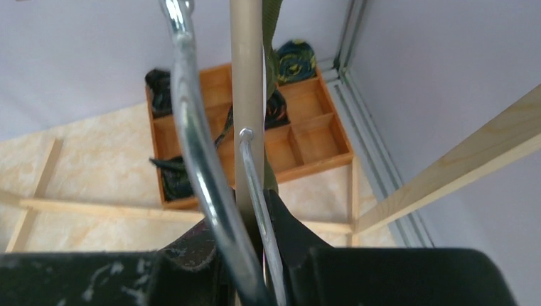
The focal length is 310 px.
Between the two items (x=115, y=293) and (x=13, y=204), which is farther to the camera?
(x=13, y=204)

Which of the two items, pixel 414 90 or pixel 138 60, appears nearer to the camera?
pixel 414 90

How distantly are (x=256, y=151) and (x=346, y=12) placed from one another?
0.574 meters

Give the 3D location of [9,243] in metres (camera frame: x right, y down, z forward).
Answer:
(-0.457, 0.158, 0.521)

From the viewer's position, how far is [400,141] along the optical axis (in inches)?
22.96

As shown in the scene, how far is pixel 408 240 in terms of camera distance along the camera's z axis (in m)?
0.539

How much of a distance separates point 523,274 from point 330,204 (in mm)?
276

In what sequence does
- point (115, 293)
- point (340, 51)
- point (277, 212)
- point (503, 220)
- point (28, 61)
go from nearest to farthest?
1. point (115, 293)
2. point (277, 212)
3. point (503, 220)
4. point (28, 61)
5. point (340, 51)

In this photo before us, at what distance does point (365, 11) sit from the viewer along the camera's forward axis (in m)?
0.564

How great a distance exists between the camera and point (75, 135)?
627mm

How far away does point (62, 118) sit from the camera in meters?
0.628

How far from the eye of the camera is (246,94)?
0.329 feet

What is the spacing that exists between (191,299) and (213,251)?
0.082ft

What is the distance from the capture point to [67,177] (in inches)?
23.30

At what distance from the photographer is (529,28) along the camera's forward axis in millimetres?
298

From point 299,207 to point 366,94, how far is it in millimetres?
292

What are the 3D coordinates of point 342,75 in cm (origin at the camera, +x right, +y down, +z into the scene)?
(16.3, -17.7, 70.5)

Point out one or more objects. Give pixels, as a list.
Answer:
- beige clip hanger (247, 86)
- metal hook (187, 86)
